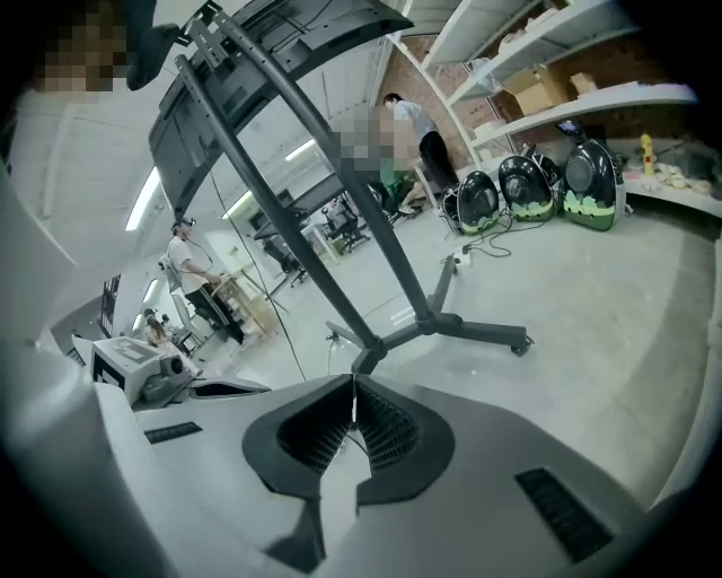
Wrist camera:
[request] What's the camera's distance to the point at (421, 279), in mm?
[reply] about 969 mm
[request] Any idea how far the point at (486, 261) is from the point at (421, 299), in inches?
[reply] about 22.7 in
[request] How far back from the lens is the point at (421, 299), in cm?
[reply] about 47.4 cm
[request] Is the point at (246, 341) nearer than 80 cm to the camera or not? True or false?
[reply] false
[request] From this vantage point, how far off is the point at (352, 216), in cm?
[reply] about 287.2 cm
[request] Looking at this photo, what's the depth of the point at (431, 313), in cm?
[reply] about 49.5 cm
